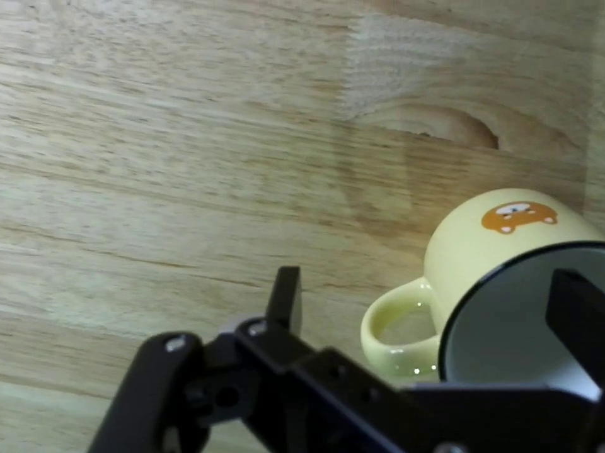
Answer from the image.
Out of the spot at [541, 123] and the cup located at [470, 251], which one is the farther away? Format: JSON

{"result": "spot at [541, 123]"}

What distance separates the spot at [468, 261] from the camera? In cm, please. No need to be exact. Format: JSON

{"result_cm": 18}

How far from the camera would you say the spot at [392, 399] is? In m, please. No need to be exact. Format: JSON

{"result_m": 0.08}

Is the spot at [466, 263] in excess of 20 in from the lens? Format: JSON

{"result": false}

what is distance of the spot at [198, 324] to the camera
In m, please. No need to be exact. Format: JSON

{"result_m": 0.28}

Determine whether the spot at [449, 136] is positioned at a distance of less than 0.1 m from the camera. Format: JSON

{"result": false}

